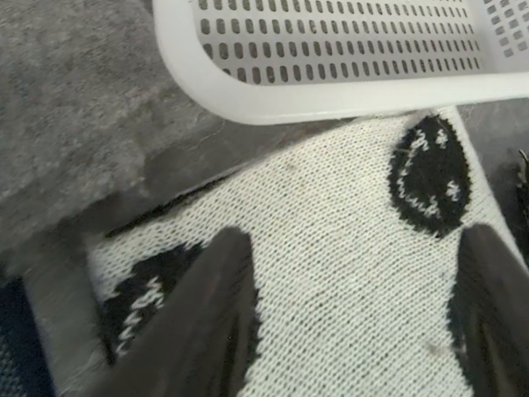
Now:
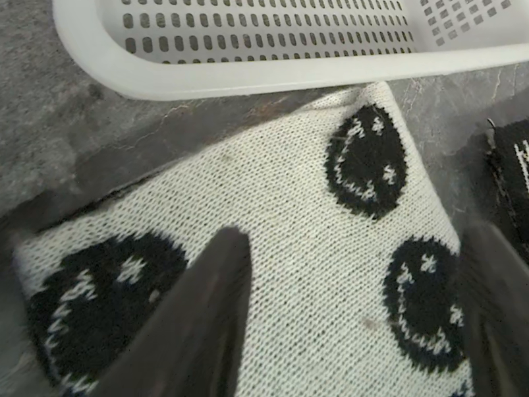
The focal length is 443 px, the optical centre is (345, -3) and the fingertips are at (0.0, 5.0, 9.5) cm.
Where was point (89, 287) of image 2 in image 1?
[158, 295]
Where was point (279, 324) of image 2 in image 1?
[342, 344]
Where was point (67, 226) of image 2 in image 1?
[138, 231]
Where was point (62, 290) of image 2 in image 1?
[133, 297]
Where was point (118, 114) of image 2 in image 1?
[183, 113]
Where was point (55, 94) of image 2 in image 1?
[128, 99]
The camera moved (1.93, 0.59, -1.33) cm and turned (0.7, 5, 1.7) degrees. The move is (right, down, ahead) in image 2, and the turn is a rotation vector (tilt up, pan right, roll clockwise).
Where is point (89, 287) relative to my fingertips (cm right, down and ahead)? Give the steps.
In image 1: (158, 295)
Lens distortion: small
Without the rotation = (158, 295) rotated by (-0.7, -5, -1.7) degrees = (118, 322)
Disparity in y = 322 - 287 = 35 px
Pixels from centre = 322 - (-3) = 325 px
Depth = (focal length * move down - pixels from centre * move ahead) / disparity = (443 * 0.59 - 325 * (-1.33)) / 35 = (261.37 - (-432.25)) / 35 = 693.62 / 35 = 19.8 cm
Right of the camera ~ -11.5 cm
Down from the camera ~ 12.2 cm
From the fingertips = (right, down, depth) - fingertips = (-11.5, 12.2, 19.8) - (0.0, 5.0, 9.5) = (-11.5, 7.2, 10.3) cm
Between the fingers? no
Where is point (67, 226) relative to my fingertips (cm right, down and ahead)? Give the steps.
In image 1: (138, 231)
Lens distortion: small
Without the rotation = (138, 231) rotated by (-0.7, -5, -1.7) degrees = (95, 256)
Disparity in y = 256 - 226 = 30 px
Pixels from centre = 256 - (-3) = 259 px
Depth = (focal length * move down - pixels from centre * move ahead) / disparity = (443 * 0.59 - 259 * (-1.33)) / 30 = (261.37 - (-344.47)) / 30 = 605.84 / 30 = 20.2 cm
Right of the camera ~ -12.7 cm
Down from the camera ~ 9.8 cm
From the fingertips = (right, down, depth) - fingertips = (-12.7, 9.8, 20.2) - (0.0, 5.0, 9.5) = (-12.7, 4.8, 10.7) cm
Between the fingers? no
